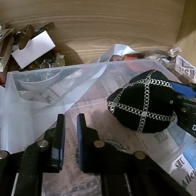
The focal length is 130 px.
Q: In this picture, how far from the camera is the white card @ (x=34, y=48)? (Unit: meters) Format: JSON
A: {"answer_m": 0.190}
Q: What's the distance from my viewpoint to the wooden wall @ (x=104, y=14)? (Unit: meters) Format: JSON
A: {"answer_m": 0.260}
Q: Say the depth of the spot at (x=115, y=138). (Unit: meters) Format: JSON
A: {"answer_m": 0.194}
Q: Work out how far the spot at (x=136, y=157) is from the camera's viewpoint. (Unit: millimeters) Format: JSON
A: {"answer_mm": 71}
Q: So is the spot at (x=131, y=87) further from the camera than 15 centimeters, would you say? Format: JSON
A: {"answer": true}
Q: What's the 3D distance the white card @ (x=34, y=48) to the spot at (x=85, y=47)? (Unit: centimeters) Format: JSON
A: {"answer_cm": 14.5}
